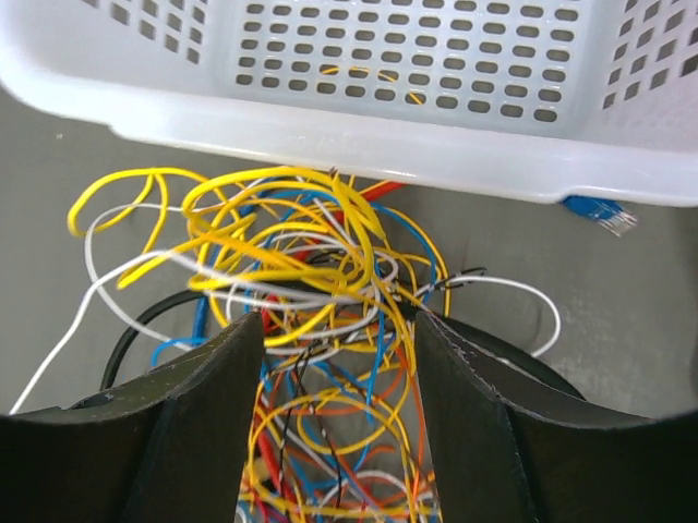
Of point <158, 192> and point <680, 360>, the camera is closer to point <680, 360>.
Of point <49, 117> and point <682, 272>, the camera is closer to point <682, 272>.
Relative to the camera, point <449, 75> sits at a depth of 21.2cm.
